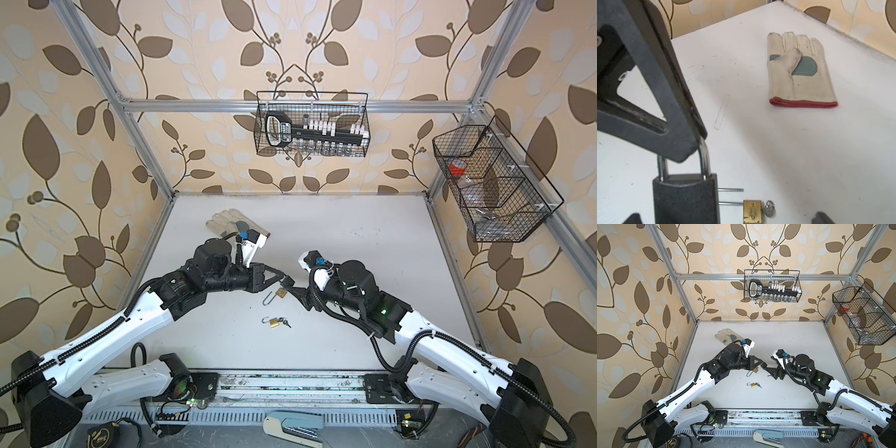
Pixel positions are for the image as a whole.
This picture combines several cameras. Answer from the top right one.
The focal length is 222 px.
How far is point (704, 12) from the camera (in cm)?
74.5
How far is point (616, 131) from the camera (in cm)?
10.1
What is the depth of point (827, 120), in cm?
42.0
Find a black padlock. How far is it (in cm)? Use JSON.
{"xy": [685, 207], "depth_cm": 10.4}
